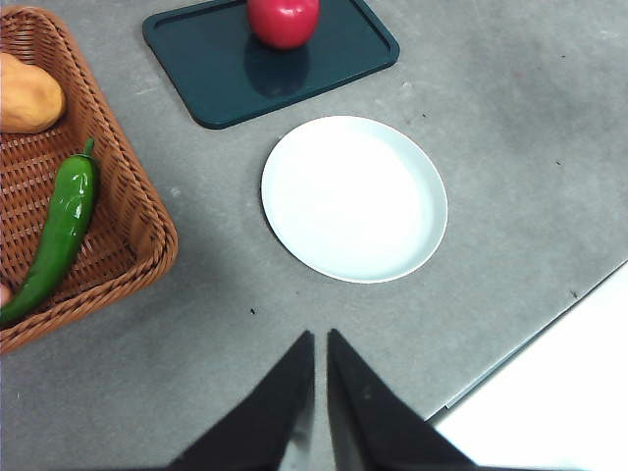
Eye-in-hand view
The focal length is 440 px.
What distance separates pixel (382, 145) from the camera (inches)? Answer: 18.8 in.
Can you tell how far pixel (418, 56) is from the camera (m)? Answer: The camera is 0.557 m from pixel (418, 56).
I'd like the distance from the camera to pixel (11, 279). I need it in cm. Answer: 35.2 cm, roughly.
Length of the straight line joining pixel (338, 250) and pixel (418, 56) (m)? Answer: approx 0.293 m
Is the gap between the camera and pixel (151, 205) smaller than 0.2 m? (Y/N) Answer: N
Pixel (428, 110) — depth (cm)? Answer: I'd estimate 52.2 cm.
